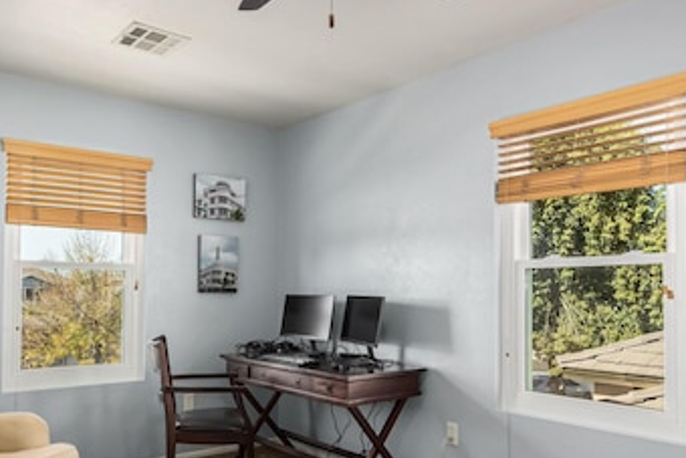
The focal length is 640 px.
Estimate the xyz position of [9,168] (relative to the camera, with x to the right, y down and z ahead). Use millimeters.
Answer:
(-2002, -359, 3680)

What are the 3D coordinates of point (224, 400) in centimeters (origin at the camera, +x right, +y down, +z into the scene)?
(-88, 127, 453)

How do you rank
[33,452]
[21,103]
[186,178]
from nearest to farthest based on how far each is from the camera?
[33,452] < [21,103] < [186,178]

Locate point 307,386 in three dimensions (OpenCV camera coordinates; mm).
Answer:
(-208, 902, 3557)

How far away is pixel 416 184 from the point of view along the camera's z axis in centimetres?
392

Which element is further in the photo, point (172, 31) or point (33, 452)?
point (172, 31)

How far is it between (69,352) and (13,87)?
65.3 inches

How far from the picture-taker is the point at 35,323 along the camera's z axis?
376 cm

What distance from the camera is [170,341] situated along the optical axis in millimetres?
4290

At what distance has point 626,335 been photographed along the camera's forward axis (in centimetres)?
303

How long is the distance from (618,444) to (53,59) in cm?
348

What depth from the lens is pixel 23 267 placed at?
3.73m

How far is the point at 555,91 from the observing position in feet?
10.8

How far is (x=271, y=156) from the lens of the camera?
5015 mm

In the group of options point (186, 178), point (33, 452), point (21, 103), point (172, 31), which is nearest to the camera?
point (33, 452)

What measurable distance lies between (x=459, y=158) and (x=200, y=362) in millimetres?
2273

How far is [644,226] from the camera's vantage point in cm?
300

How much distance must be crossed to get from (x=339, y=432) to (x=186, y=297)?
1426 millimetres

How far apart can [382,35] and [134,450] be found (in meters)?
3.00

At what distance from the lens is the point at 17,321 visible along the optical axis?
12.0ft

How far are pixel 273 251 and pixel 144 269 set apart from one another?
1.09m

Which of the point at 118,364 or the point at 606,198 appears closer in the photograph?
the point at 606,198
